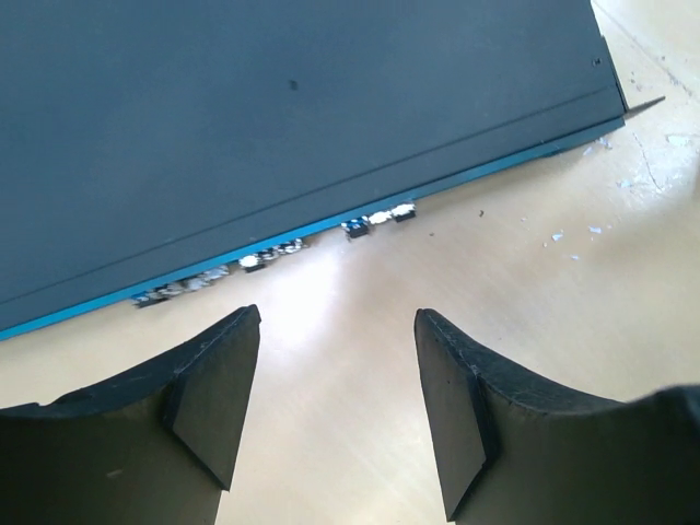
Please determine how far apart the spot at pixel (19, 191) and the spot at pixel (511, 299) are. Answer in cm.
About 30.1 cm apart.
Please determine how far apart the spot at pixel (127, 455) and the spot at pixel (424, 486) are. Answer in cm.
About 25.0 cm apart.
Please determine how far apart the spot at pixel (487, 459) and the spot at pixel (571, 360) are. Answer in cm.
About 21.8 cm apart.
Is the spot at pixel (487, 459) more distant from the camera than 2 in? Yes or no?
yes
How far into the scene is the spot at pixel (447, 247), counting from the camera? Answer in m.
It's about 0.266 m away.
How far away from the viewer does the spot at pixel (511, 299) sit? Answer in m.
Its depth is about 0.264 m.
